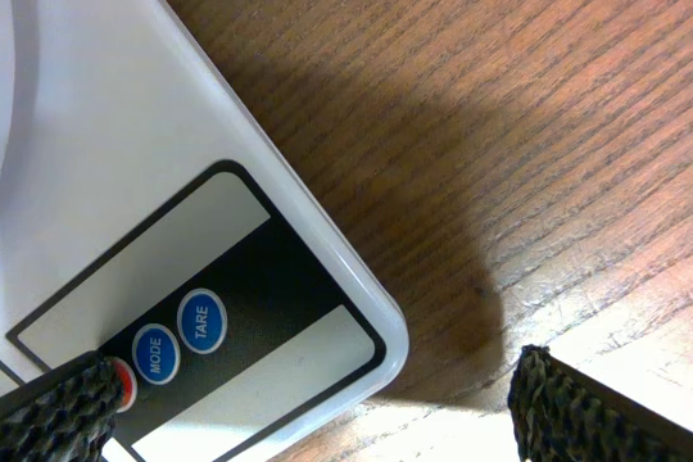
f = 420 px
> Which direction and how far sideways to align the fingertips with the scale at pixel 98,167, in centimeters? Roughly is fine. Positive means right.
-4
